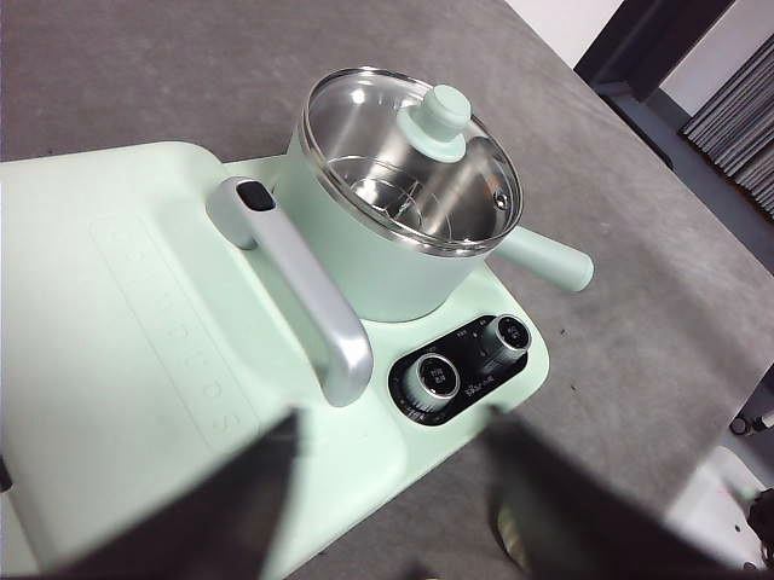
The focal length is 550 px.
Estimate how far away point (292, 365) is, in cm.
29.3
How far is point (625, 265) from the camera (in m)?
0.666
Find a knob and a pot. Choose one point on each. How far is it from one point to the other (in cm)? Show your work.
Knob: at (431, 380), depth ≈ 34.5 cm
Pot: at (375, 216), depth ≈ 30.5 cm
Difference in the image plane ≈ 10.3 cm
Depth difference = 34.5 - 30.5 = 4.0 cm
Distance = √(difference in the image plane² + depth difference²) = √(10.3² + 4.0²) = 11.0 cm
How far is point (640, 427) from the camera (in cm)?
51.6
